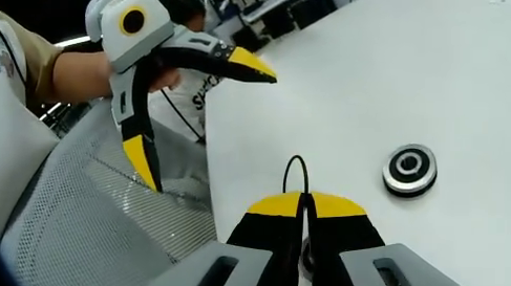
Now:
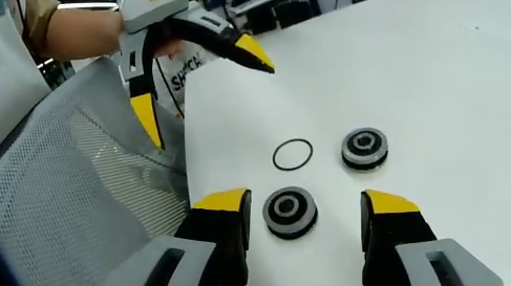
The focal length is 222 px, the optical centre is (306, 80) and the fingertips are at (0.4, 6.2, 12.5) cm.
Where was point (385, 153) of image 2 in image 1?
[434, 175]
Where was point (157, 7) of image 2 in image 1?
[140, 41]
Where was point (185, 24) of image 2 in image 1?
[174, 51]
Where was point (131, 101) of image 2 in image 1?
[124, 145]
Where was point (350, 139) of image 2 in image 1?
[393, 161]
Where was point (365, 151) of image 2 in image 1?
[411, 176]
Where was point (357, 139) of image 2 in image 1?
[400, 161]
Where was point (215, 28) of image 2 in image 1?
[205, 48]
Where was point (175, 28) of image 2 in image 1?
[166, 57]
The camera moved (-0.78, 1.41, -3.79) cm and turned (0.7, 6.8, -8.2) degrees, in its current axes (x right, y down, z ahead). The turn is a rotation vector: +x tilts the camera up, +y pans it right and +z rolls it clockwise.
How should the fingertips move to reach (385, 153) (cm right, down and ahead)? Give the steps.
Match in image 1: (434, 175)
Lens distortion: too large to triangulate
Estimated depth ≈ 17.6 cm
Right of the camera ≈ 6.9 cm
Down from the camera ≈ 6.3 cm
From the fingertips = (right, down, depth) - fingertips = (6.9, 6.3, 17.6) - (0.4, 6.2, 12.5) = (6.5, 0.1, 5.1) cm
Between the fingers? no
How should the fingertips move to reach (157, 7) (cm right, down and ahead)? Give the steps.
Match in image 1: (140, 41)
Lens distortion: noticeable, but triangulation still works here
Corrected for the turn = (140, 41) rotated by (-0.7, -6.8, 8.2) degrees = (104, 12)
Shift in x = 104 - 157 = -53 px
Pixels from centre = 104 - 306 = -202 px
Depth = (focal length · move right - pixels from centre · move ahead) / shift = (222 · (-0.78) - (-202) · (-3.79)) / (-53) = (-173.16 - 765.58) / (-53) = -938.74 / (-53) = 17.7 cm
Right of the camera ≈ -14.8 cm
Down from the camera ≈ -7.3 cm
From the fingertips = (right, down, depth) - fingertips = (-14.8, -7.3, 17.7) - (0.4, 6.2, 12.5) = (-15.2, -13.5, 5.2) cm
Between the fingers? no
